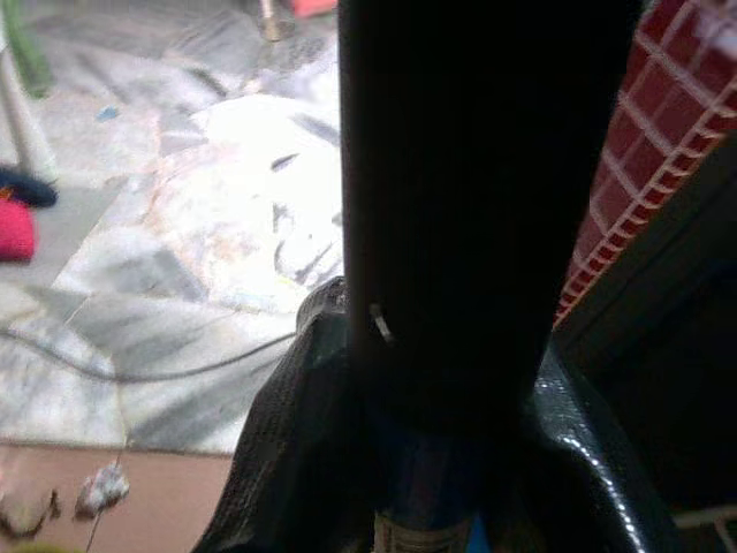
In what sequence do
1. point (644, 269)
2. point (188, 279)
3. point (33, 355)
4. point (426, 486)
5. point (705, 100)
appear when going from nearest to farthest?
point (426, 486) < point (705, 100) < point (644, 269) < point (33, 355) < point (188, 279)

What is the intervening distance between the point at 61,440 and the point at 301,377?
90.2 centimetres

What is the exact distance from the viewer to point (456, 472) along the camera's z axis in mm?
65

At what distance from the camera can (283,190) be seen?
1.256 m

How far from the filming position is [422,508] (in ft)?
0.229

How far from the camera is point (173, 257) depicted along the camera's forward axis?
1036 millimetres

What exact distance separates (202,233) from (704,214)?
96.7 cm

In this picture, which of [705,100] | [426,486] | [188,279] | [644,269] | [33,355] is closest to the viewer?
[426,486]

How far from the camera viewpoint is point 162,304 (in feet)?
3.134

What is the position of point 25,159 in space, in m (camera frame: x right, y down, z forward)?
(-0.766, -0.255, 1.046)

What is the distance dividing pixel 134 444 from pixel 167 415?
67mm

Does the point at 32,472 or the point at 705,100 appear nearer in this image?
the point at 705,100

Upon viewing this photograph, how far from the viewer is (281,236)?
1.146 m

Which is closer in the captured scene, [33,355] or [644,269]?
[644,269]

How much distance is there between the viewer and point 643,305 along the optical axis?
0.549m

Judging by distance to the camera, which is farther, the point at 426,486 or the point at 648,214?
the point at 648,214

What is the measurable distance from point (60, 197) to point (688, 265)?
1213mm

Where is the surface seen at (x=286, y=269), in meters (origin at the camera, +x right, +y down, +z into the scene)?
(-0.189, -0.009, 1.083)

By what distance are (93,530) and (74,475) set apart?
3.67 inches

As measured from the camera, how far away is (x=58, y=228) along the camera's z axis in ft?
3.340

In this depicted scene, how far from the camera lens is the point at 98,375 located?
842 millimetres

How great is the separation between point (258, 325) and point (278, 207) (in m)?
0.364

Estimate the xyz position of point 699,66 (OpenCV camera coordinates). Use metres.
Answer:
(0.287, -0.179, 0.403)
